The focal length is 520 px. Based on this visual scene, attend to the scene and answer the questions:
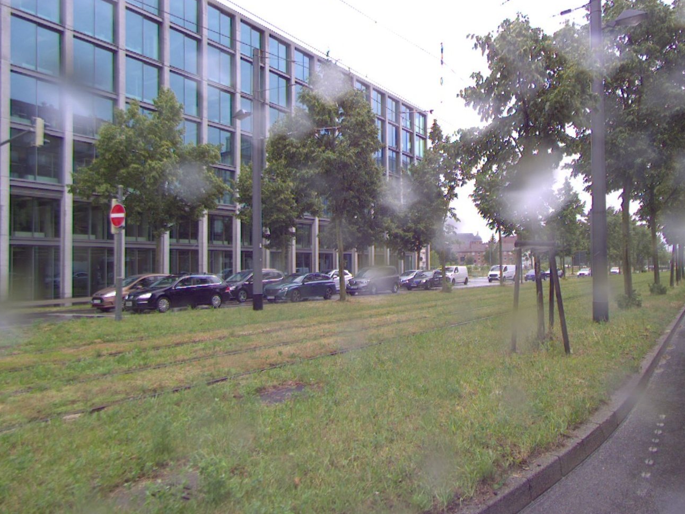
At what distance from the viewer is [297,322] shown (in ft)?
43.1

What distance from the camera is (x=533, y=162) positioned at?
8.75 meters

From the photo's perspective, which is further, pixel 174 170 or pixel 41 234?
pixel 41 234

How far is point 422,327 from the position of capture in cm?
1164

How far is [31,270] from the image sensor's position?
36732 millimetres

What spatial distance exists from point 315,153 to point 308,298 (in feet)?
18.6

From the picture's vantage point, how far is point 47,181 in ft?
117

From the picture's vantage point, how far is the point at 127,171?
2744 cm

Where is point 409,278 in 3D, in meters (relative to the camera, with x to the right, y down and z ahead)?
(5.11, 1.55, 39.51)

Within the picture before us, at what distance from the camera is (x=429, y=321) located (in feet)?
41.1

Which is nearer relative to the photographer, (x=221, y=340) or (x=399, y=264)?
(x=221, y=340)

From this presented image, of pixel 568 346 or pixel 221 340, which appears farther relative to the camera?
pixel 221 340

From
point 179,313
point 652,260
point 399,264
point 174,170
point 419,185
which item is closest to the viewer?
point 179,313

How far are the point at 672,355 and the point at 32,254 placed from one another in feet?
127

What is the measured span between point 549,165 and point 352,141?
12739 millimetres

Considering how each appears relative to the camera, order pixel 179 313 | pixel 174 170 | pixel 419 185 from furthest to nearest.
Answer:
1. pixel 419 185
2. pixel 174 170
3. pixel 179 313

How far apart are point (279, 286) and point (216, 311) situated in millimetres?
10346

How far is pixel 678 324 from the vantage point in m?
12.1

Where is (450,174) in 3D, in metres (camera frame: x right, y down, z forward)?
(6.70, -4.86, 31.71)

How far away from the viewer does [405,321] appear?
12.4 meters

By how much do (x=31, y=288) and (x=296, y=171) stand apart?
25450mm

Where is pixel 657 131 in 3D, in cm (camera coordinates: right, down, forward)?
(943, -359, 1491)

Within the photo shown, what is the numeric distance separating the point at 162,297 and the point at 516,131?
16277 millimetres
